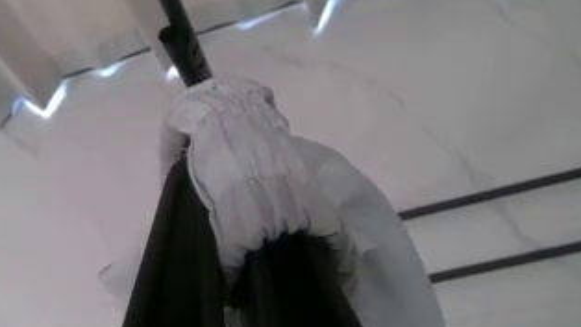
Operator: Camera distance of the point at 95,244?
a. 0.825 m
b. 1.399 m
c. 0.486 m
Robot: b
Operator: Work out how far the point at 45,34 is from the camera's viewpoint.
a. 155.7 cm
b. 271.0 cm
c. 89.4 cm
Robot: a
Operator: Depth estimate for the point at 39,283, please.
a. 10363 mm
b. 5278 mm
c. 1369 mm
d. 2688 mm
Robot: c
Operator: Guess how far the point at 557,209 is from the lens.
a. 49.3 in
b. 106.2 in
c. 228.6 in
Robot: a
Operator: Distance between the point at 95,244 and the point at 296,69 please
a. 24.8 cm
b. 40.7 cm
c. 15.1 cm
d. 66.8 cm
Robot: d
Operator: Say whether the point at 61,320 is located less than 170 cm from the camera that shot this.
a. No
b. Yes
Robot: b
